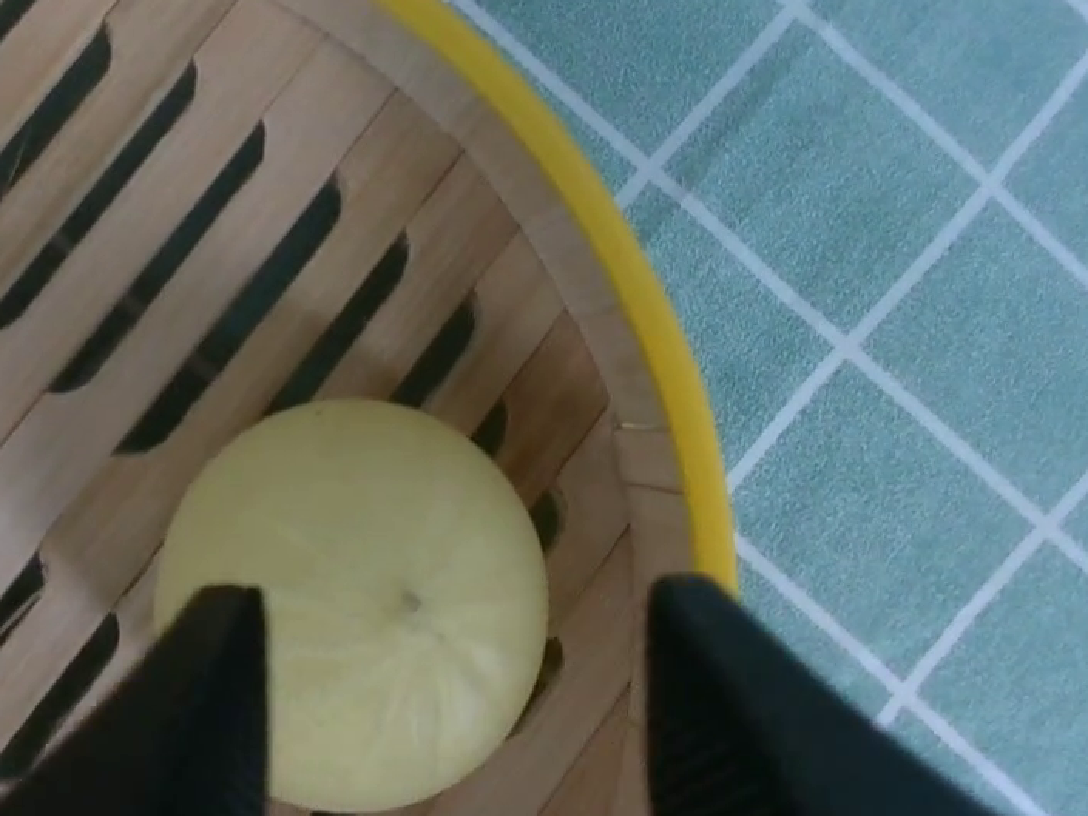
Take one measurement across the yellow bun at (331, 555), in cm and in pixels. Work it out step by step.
True size ≈ 5.3 cm
Edge pixels: (243, 431), (479, 765)
Size in the image = √((479 − 243)² + (765 − 431)²) = 409 px
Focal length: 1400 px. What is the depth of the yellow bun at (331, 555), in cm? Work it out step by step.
Depth = focal length × true size ÷ size in the image = 1400 × 5.3 ÷ 409 = 18.1 cm
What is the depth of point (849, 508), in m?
0.250
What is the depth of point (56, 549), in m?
0.210
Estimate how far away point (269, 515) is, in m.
0.181
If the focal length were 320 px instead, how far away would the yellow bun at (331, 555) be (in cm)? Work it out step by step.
Depth = focal length × true size ÷ size in the image = 320 × 5.3 ÷ 409 = 4.1 cm
